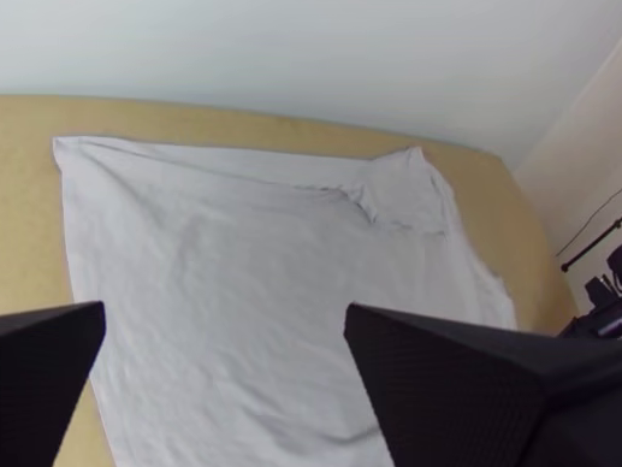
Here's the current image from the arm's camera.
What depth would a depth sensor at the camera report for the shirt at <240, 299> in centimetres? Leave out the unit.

45.3

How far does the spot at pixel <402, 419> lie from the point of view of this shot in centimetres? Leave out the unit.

8.3

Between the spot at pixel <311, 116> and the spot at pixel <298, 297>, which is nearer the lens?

spot at pixel <298, 297>

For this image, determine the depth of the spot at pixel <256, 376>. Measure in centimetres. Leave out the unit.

41.4

